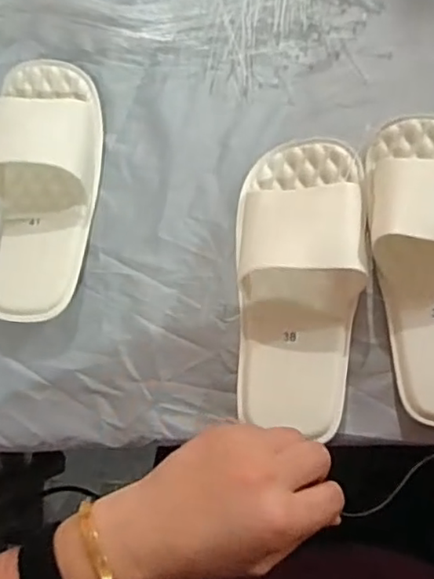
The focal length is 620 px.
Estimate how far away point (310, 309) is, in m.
0.45
